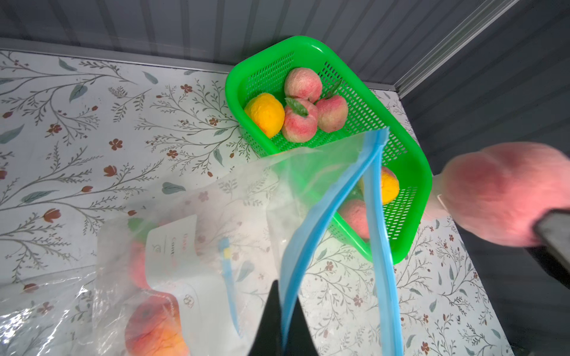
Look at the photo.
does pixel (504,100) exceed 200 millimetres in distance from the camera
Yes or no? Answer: yes
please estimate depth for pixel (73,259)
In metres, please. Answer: 0.236 metres
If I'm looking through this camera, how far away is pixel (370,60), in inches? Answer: 20.9 inches
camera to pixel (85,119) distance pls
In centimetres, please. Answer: 28.7 centimetres
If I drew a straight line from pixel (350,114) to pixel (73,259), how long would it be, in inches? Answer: 19.3 inches
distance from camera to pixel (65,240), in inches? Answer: 9.4 inches
